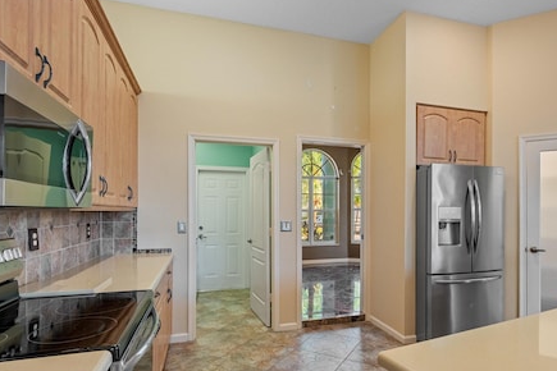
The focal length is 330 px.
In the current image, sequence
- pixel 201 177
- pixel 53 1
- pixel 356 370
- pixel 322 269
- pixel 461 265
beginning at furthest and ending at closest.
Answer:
pixel 322 269 → pixel 201 177 → pixel 461 265 → pixel 356 370 → pixel 53 1

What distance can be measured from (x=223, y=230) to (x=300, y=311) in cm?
222

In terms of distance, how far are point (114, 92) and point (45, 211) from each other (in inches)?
37.1

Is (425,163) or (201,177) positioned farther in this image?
(201,177)

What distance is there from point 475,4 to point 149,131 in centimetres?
332

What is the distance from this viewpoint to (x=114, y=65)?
8.31ft

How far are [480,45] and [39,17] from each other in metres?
3.79

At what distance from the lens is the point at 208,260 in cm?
518

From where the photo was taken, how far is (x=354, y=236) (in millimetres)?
7530

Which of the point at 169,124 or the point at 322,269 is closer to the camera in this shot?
the point at 169,124

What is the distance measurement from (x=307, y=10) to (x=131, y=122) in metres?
1.97

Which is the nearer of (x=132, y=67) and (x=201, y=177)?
(x=132, y=67)

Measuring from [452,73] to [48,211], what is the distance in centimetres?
369

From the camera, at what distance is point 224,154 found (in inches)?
210

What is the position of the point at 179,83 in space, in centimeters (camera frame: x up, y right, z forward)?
(98, -95, 342)

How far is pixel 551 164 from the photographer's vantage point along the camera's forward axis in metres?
3.04

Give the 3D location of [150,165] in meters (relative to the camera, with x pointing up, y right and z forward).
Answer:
(0.17, -1.21, 3.29)

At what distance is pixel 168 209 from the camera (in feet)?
10.8

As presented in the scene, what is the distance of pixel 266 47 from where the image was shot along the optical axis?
3669 mm

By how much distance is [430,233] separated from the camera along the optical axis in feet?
9.59

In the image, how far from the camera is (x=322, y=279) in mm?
6016

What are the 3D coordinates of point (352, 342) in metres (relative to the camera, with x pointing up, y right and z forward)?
(-1.56, 0.74, 3.07)

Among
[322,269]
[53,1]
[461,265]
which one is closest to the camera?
[53,1]
